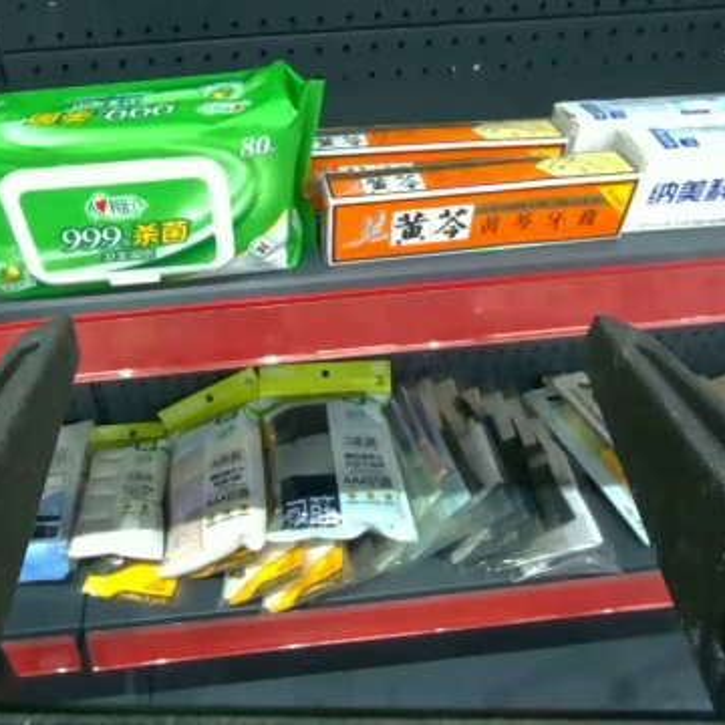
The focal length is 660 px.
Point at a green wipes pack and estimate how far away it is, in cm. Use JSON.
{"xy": [123, 182], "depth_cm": 35.1}
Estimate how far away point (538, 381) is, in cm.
101.2
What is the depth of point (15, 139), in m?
0.339
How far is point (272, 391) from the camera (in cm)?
84.3
